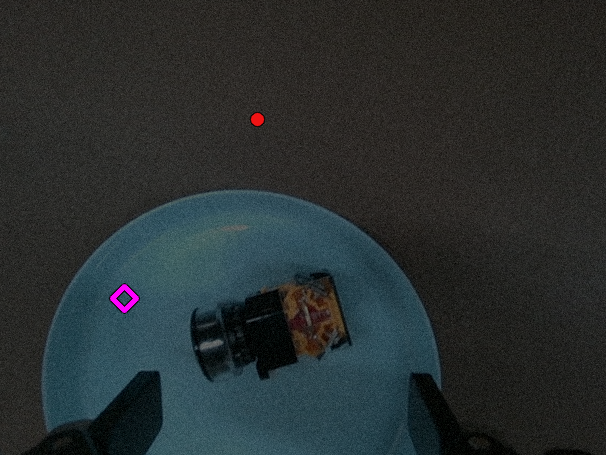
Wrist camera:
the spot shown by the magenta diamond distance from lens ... 0.201 m.
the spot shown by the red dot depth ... 0.208 m.
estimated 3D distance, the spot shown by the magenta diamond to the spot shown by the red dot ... 0.108 m.
